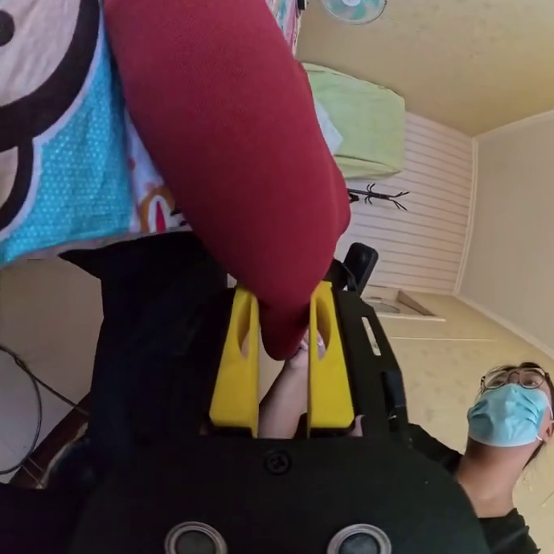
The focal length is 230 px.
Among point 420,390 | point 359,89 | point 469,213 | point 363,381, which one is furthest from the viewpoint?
point 469,213

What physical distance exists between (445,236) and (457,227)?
0.702 feet

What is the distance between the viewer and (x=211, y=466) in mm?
43

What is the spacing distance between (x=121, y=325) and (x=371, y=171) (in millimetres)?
2097

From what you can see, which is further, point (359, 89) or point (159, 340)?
point (359, 89)

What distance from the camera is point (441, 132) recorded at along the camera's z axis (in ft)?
5.746

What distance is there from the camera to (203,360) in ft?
0.252

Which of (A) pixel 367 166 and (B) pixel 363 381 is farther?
(A) pixel 367 166

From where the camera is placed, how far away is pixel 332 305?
0.103 m

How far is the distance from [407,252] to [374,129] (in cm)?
130.6

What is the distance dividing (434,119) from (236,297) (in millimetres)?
2890

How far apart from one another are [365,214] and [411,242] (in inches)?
24.49

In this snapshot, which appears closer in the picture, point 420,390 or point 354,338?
point 354,338

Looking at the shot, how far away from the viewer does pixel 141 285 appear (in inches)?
10.32

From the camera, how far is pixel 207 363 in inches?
2.98

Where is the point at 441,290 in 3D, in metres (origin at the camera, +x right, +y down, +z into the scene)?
(2.039, 0.151, 2.358)

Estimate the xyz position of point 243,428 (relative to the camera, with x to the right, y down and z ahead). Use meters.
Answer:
(-0.011, 0.046, 0.059)

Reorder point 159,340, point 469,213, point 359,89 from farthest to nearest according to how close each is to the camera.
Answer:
point 469,213 > point 359,89 > point 159,340

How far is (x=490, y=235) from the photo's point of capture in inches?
68.36

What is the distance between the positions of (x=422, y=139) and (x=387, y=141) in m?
0.614

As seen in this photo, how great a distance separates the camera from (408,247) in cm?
218.4

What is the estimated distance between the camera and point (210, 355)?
0.079 metres

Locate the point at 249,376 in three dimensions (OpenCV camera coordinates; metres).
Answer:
(-0.010, 0.034, 0.072)
